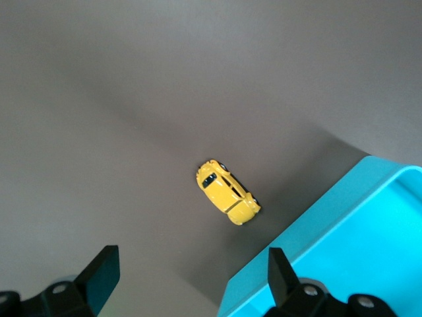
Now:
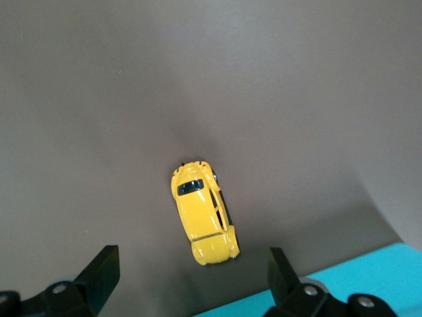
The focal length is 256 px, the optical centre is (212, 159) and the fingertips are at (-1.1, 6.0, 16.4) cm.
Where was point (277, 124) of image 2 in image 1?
[248, 113]
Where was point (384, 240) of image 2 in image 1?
[355, 158]
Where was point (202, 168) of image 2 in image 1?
[212, 165]
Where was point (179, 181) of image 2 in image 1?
[201, 179]
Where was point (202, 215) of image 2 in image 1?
[225, 194]
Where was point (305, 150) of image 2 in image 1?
[274, 122]
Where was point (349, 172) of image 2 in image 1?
[310, 123]
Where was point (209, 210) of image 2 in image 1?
[226, 189]
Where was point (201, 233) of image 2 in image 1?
[229, 205]
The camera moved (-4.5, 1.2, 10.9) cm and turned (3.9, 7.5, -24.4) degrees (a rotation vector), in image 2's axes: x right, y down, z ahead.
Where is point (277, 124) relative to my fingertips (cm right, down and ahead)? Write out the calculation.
In image 1: (248, 113)
Lens distortion: small
Corrected for the turn = (248, 113) rotated by (-3.9, -7.5, 24.4) degrees = (227, 142)
Parallax in x = 227 − 277 = -50 px
Pixels from centre = 227 − 212 = 15 px
Depth = (focal length × move right − pixels from centre × move ahead) / parallax = (256 × (-4.5) − 15 × 10.9) / (-50) = (-1152 − 163.5) / (-50) = -1315.5 / (-50) = 26.3 cm
Right of the camera = (x − centre x) × depth / focal length = (277 − 212) × 26.3 / 256 = 6.7 cm
Down from the camera = (y − centre y) × depth / focal length = (124 − 159) × 26.3 / 256 = -3.6 cm
From the fingertips = (right, down, depth) − fingertips = (6.7, -3.6, 26.3) − (-1.1, 6.0, 16.4) = (7.8, -9.6, 9.9) cm
Between the fingers? no
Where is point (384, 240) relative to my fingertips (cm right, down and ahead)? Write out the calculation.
In image 1: (355, 158)
Lens distortion: small
Corrected for the turn = (355, 158) rotated by (-3.9, -7.5, 24.4) degrees = (301, 224)
Parallax in x = 301 − 384 = -83 px
Pixels from centre = 301 − 212 = 89 px
Depth = (focal length × move right − pixels from centre × move ahead) / parallax = (256 × (-4.5) − 89 × 10.9) / (-83) = (-1152 − 970.1) / (-83) = -2122.1 / (-83) = 25.6 cm
Right of the camera ≈ 17.5 cm
Down from the camera ≈ 8.2 cm
From the fingertips = (right, down, depth) − fingertips = (17.5, 8.2, 25.6) − (-1.1, 6.0, 16.4) = (18.6, 2.2, 9.2) cm
Between the fingers? no
